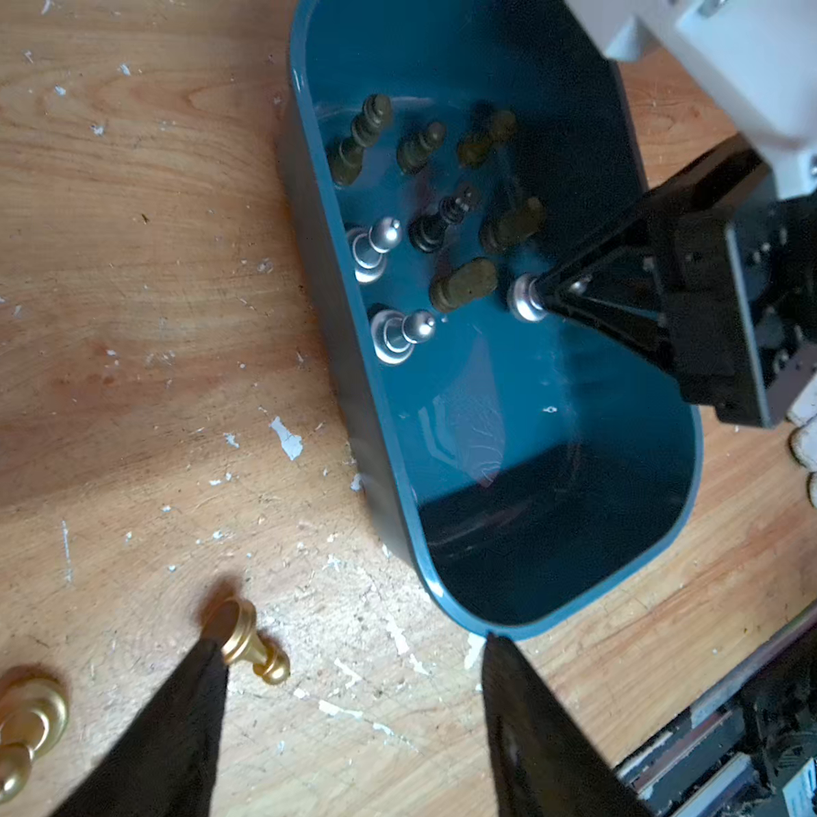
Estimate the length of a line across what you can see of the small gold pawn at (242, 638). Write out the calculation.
True size ≈ 4.1 cm
Edge pixels: (217, 607), (279, 683)
Apparent size = √((279 - 217)² + (683 - 607)²) = 98 px
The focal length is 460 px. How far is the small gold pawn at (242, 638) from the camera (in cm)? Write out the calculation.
Distance from the camera = focal length · true size / apparent size = 460 · 4.1 / 98 = 19.2 cm
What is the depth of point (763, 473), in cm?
35.3
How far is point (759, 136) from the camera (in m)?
0.123
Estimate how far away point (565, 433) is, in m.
0.270
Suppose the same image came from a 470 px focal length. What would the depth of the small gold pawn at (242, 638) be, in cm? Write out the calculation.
Distance from the camera = focal length · true size / apparent size = 470 · 4.1 / 98 = 19.7 cm
